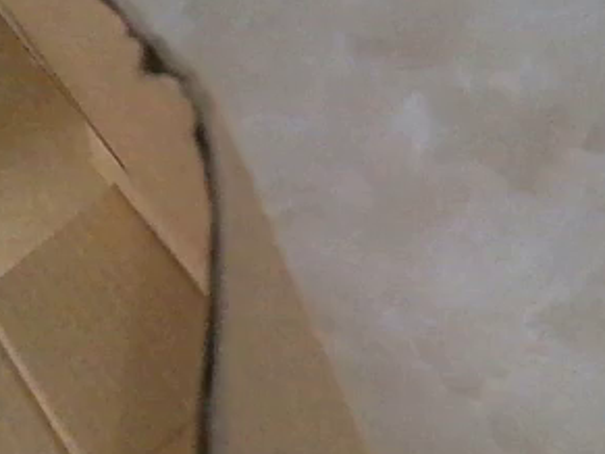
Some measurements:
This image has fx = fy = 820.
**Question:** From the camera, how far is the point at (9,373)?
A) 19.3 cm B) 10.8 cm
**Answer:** A) 19.3 cm

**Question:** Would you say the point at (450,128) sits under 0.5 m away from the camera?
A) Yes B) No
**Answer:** A) Yes

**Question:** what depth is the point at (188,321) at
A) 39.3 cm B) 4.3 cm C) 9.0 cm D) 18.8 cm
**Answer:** D) 18.8 cm

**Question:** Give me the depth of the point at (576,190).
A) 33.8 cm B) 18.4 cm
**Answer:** B) 18.4 cm

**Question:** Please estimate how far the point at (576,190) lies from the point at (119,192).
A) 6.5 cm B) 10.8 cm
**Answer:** B) 10.8 cm

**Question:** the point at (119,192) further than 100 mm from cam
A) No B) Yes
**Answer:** B) Yes

